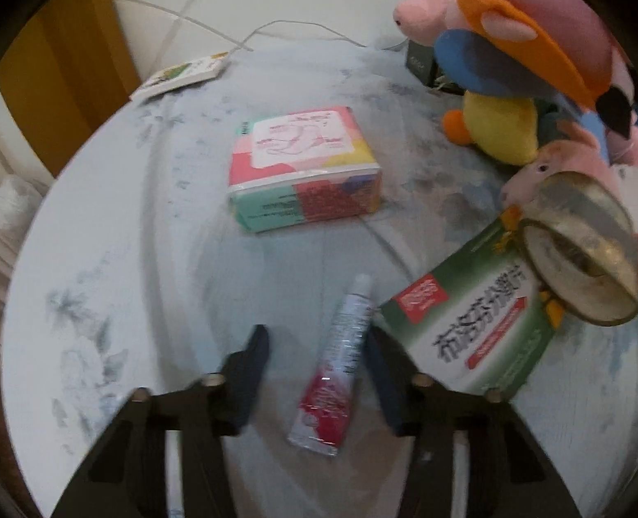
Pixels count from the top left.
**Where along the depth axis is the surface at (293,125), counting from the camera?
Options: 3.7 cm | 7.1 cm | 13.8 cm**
13.8 cm

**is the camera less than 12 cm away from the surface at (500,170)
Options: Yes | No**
No

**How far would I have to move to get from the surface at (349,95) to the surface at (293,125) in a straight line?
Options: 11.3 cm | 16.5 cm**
16.5 cm

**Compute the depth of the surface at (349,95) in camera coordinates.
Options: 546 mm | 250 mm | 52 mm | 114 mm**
250 mm

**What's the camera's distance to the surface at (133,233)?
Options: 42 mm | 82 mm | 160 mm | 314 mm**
160 mm

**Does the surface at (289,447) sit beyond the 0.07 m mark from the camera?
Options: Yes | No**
Yes

